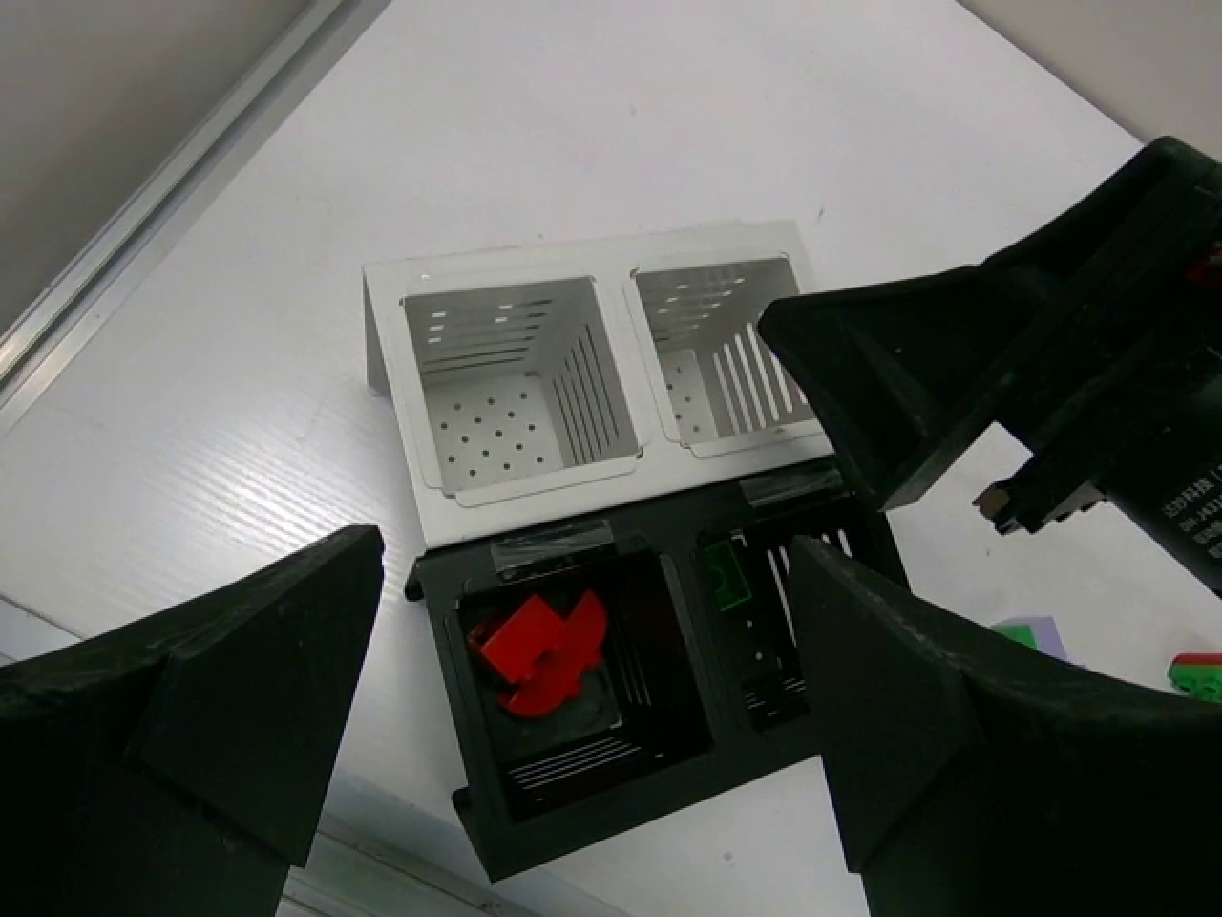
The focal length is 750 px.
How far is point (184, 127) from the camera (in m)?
0.424
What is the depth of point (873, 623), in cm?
10.0
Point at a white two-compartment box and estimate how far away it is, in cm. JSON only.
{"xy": [575, 377], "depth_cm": 33.9}
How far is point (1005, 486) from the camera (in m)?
0.202
